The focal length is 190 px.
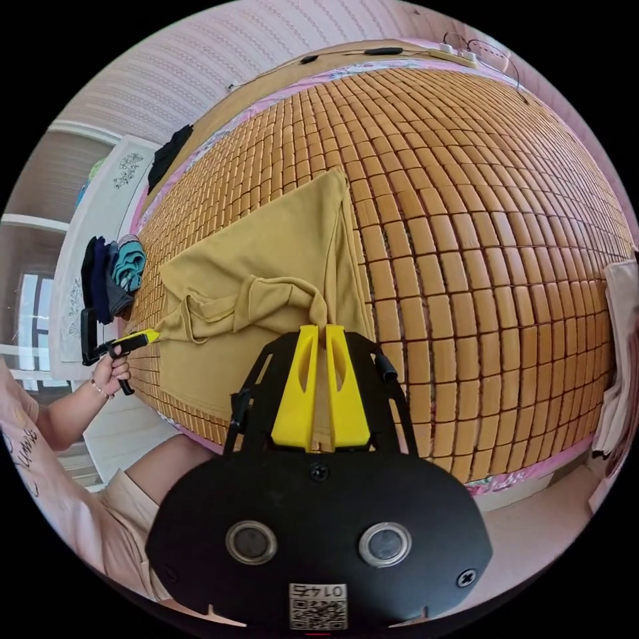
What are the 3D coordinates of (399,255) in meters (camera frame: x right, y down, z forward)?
(0.088, -0.080, 0.190)

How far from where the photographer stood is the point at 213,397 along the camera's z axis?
292 millimetres

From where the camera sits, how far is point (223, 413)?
283mm

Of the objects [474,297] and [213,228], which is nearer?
[474,297]

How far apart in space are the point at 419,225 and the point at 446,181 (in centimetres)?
8.7

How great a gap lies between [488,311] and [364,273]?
14.6 cm

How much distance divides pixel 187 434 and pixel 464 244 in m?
0.717

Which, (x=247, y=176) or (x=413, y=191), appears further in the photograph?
(x=247, y=176)

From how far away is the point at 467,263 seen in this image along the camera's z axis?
15.8 cm

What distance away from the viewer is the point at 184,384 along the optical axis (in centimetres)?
33.3

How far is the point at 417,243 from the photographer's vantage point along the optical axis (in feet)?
0.595

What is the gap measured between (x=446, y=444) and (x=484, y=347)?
116 millimetres

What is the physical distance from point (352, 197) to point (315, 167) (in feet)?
0.347

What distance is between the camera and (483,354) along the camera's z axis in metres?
0.150

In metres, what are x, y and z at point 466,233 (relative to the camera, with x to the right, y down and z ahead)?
(0.166, -0.105, 0.157)

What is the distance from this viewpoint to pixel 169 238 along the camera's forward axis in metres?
0.462

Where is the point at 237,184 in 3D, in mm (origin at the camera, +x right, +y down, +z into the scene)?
(-189, -323, 326)

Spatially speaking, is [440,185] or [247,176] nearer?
[440,185]

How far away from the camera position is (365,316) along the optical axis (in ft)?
0.642

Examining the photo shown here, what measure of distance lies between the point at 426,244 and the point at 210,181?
0.587m

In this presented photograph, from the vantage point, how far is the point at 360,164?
0.695 ft
